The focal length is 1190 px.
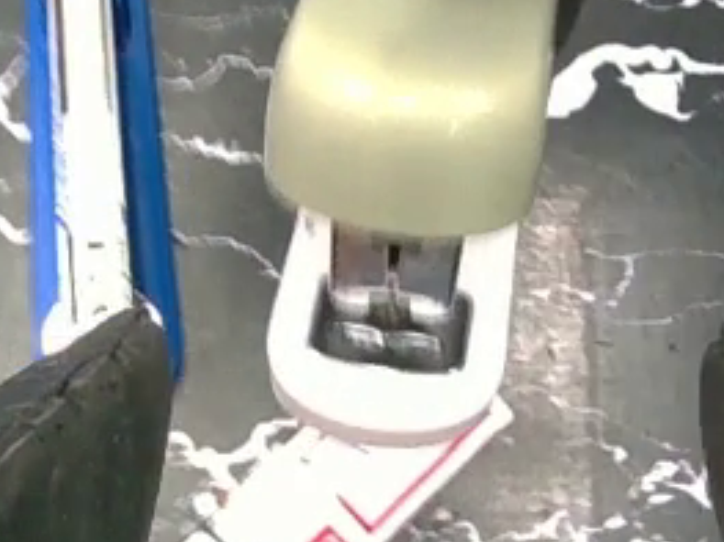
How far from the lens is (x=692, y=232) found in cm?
34.4

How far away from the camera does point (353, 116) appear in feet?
0.368

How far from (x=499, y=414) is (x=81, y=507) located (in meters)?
0.205

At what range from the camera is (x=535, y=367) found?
0.330 metres

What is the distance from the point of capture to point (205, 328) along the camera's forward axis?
0.324 metres

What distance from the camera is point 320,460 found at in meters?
0.297

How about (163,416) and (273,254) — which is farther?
(273,254)

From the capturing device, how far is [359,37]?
116 millimetres

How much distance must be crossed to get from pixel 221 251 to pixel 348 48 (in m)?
0.218

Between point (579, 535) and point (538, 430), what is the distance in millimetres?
29

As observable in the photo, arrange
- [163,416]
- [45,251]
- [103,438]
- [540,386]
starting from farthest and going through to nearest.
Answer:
[540,386] > [45,251] > [163,416] > [103,438]

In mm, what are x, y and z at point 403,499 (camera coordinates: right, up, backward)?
(11, -56, -296)

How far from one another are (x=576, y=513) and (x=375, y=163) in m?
0.228

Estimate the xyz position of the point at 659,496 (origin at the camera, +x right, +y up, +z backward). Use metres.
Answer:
(0.081, -0.061, -0.324)

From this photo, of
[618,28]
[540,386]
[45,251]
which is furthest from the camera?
[618,28]

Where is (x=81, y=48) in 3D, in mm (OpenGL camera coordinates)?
(-72, 58, -311)

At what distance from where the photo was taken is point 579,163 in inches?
13.64

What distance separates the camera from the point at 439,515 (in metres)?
0.317

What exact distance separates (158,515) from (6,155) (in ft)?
0.347

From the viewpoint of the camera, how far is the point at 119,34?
323 mm

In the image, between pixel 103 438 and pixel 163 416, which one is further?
pixel 163 416

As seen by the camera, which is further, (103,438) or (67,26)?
(67,26)

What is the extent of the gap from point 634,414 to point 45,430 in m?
0.245
